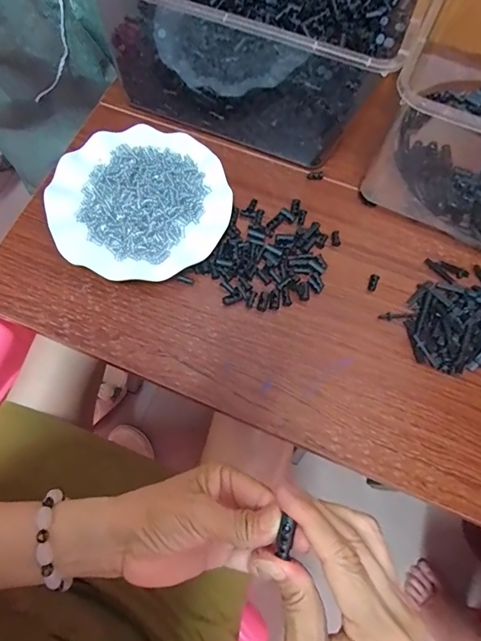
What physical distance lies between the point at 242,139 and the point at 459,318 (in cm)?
28.7

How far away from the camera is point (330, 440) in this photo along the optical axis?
372mm

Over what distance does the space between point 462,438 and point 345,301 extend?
0.500 ft

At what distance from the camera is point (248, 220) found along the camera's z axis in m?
0.430

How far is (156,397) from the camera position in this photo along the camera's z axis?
0.825 m

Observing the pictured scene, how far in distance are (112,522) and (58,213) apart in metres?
0.287

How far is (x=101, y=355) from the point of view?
1.180ft

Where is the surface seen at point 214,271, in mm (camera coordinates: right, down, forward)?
(-29, -50, 403)

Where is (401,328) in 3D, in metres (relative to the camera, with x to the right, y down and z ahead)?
(0.149, 0.006, 0.418)

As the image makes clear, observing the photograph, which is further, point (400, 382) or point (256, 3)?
point (256, 3)

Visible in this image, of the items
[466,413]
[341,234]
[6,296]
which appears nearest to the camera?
[6,296]

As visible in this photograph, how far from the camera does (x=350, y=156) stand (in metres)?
0.467

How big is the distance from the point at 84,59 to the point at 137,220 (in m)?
0.258

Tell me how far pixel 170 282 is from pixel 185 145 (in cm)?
15.7

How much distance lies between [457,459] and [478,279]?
0.587 ft

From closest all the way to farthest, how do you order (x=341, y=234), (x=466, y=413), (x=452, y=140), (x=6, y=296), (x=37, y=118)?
(x=6, y=296)
(x=466, y=413)
(x=341, y=234)
(x=452, y=140)
(x=37, y=118)

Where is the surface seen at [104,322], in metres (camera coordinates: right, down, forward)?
(-0.132, 0.001, 0.373)

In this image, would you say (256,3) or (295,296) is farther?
(256,3)

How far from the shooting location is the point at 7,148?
715mm

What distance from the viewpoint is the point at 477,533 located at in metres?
0.870

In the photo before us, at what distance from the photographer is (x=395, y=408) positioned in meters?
0.390

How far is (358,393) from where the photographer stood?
1.281ft

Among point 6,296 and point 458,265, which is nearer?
point 6,296
